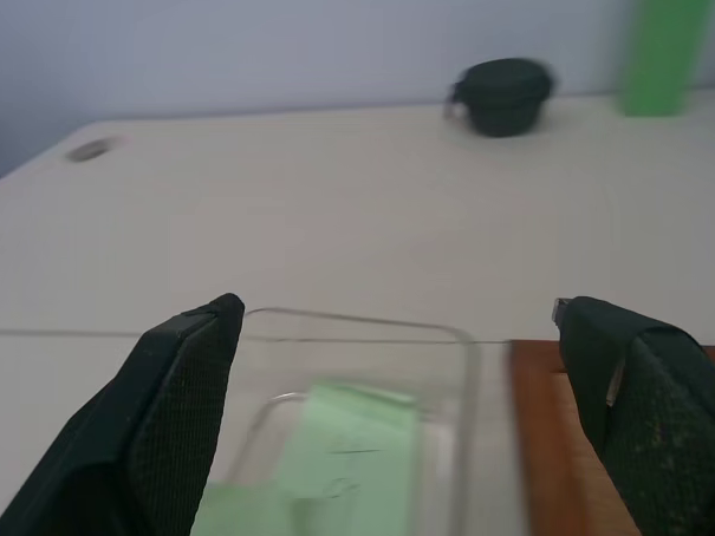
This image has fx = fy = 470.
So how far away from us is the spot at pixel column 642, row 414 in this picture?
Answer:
About 6.8 cm.
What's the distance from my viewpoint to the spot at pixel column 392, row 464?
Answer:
About 19.6 cm.
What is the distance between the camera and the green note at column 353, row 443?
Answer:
About 20.6 cm.
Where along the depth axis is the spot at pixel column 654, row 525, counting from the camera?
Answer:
About 6.6 cm.
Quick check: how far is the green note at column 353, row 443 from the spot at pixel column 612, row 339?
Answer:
About 15.3 cm.
